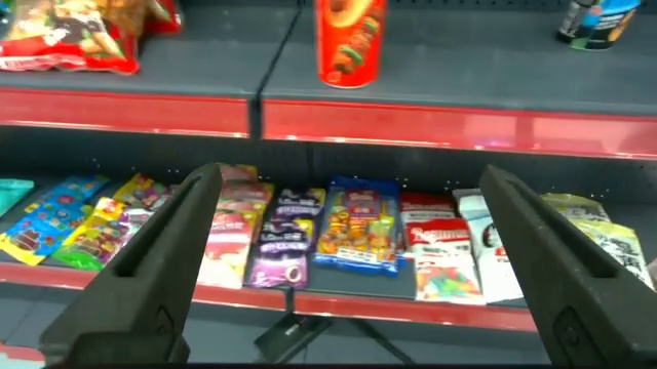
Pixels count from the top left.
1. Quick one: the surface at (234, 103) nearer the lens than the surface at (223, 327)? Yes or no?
Yes.
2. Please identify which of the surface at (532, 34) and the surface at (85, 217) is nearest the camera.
The surface at (532, 34).
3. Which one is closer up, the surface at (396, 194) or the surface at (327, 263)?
The surface at (327, 263).
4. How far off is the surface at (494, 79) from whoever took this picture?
Around 36.3 cm.
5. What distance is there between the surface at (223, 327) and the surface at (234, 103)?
Around 78.2 cm.
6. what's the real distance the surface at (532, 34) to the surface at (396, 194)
Around 39.0 cm.
